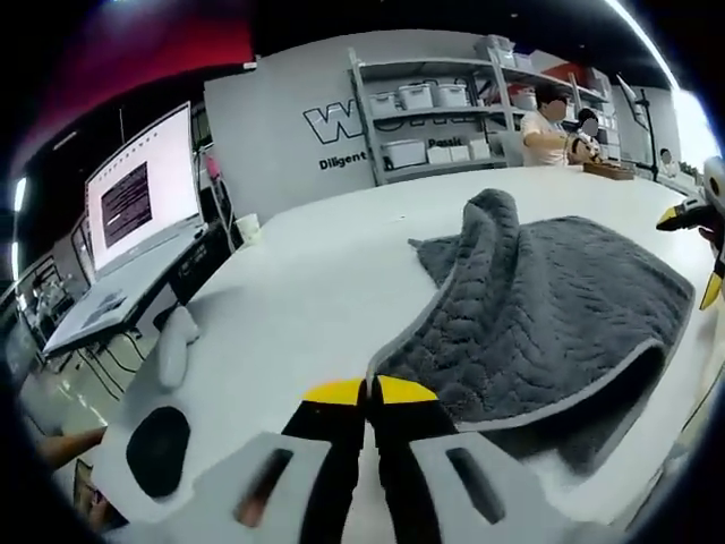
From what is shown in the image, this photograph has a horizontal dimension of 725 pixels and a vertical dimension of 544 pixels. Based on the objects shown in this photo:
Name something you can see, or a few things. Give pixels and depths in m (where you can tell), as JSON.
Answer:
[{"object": "computer mouse", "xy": [176, 346], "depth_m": 0.211}, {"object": "laptop", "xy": [136, 198]}]

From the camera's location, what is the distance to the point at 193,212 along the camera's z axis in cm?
29.8

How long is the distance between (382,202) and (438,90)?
6.392ft

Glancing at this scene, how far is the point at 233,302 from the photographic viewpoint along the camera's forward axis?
13.79 inches

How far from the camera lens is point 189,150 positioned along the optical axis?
11.01 inches

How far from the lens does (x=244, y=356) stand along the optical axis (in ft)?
0.747

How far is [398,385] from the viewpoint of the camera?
93 mm

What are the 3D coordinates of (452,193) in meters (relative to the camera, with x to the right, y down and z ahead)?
(0.256, -0.231, 0.658)

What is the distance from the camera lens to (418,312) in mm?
237

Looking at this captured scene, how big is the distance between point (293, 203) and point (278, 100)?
1279 millimetres

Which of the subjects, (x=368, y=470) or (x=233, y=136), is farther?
(x=233, y=136)

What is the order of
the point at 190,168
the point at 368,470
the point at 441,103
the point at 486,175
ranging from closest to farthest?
the point at 368,470 < the point at 190,168 < the point at 486,175 < the point at 441,103

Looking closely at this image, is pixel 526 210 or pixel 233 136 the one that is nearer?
pixel 526 210

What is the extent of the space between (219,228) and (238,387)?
2.685m

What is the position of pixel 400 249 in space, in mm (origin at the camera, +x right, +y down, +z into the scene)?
(53, -33, 379)

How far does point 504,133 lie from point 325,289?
1814mm

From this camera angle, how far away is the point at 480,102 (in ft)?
6.677

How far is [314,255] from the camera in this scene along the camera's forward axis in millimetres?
447
